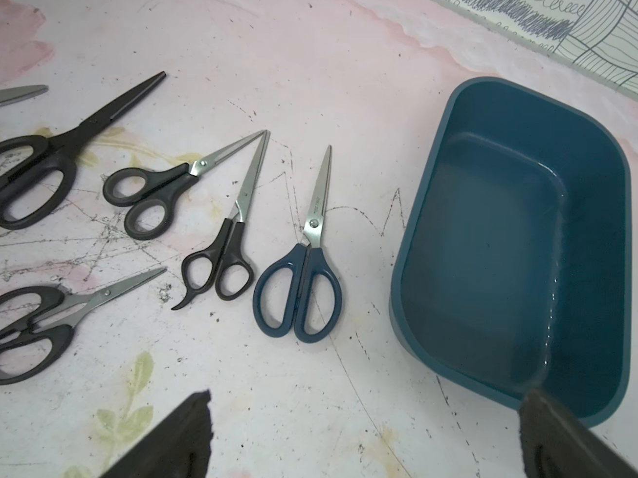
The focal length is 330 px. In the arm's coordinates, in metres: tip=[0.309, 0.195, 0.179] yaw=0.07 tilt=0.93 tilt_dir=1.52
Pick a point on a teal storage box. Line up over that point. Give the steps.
Teal storage box: pixel (521, 247)
Going straight down, the gripper lands at: (326, 401)
Error right in the image ≈ 0.174 m
Error up in the image ≈ 0.120 m
Image right, in the arm's axes = (cos(yaw), sin(yaw)) = (cos(0.07), sin(0.07)) = (0.998, 0.070)
Image up, in the arm's axes = (-sin(yaw), cos(yaw)) = (-0.070, 0.998)
Move = error right × image right + error up × image up = 0.174 × (0.998, 0.070) + 0.120 × (-0.070, 0.998) = (0.165, 0.132) m
Target = tip + move = (0.309, 0.195) + (0.165, 0.132) = (0.474, 0.327) m
Length of the move = √(0.165² + 0.132²) = 0.211 m
Lined up before the move (within 0.02 m)? 0.211 ≥ 0.02, so no
